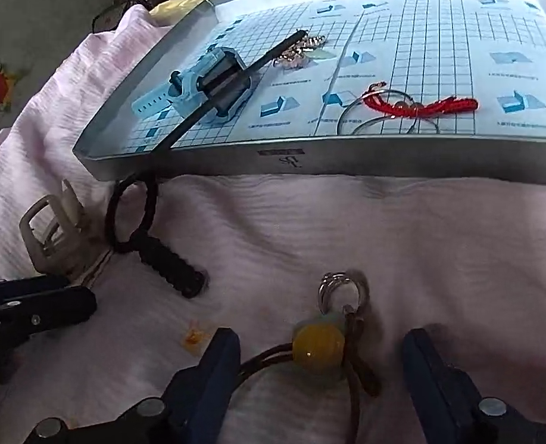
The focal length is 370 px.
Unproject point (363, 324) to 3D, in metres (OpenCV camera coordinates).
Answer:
(0.031, 0.036, 0.122)

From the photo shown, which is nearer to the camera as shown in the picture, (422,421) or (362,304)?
(422,421)

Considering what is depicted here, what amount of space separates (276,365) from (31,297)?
12.2cm

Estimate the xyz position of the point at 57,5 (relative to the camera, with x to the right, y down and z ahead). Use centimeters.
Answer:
(-137.5, -133.5, 167.6)

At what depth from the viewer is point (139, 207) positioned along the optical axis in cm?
21.7

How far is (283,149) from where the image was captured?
0.544 ft

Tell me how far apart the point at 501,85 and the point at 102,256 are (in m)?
0.258

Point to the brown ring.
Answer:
[292,425]

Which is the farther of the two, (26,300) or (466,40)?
(466,40)

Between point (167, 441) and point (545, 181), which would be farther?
point (545, 181)

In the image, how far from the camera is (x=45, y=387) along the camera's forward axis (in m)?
0.126

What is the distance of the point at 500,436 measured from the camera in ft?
0.181

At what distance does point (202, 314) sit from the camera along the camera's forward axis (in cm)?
14.9

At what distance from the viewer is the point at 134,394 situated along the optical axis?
11.9 centimetres

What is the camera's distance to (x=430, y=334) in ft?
0.356

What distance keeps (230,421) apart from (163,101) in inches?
9.93

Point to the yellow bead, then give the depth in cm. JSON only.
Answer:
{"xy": [318, 344], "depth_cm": 10.9}

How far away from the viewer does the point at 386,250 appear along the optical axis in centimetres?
13.5

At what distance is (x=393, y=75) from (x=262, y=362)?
17.9 centimetres
